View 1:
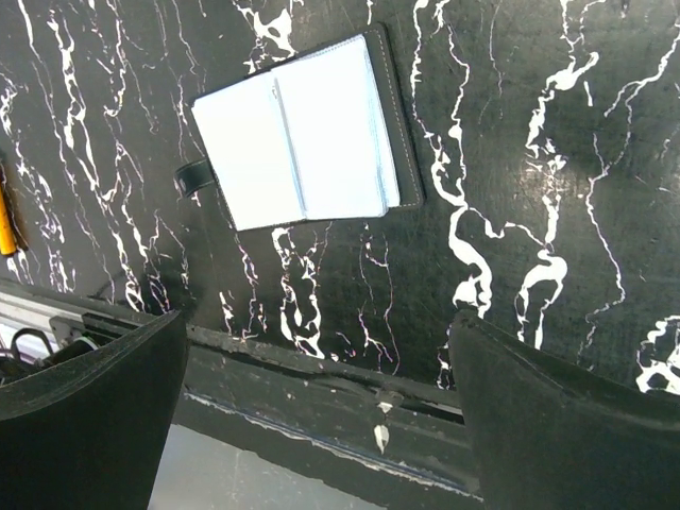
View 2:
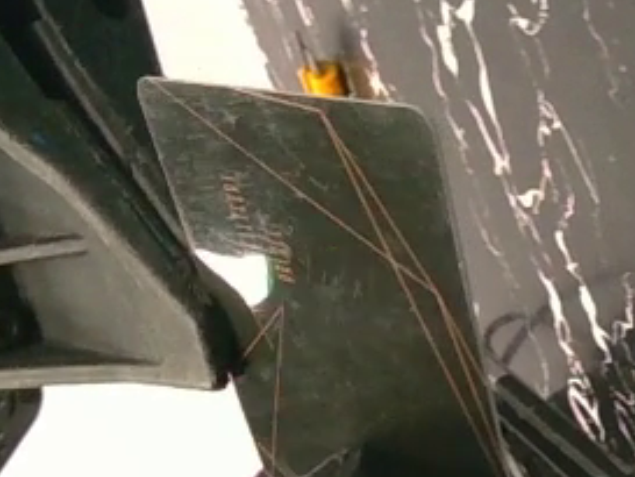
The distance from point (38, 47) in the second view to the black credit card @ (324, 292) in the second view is 85 mm.
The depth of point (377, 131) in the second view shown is 125 mm.
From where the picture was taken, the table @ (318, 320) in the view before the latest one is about 358 mm away.
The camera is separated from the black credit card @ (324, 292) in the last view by 139 mm.
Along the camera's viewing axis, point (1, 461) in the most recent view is 335 mm out.
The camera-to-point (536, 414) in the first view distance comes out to 90 mm.
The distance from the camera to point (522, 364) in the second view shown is 493 mm.
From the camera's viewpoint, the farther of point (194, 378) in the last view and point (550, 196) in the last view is point (550, 196) in the last view.
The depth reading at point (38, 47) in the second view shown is 196 mm.
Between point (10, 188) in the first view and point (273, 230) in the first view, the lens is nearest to point (273, 230) in the first view.
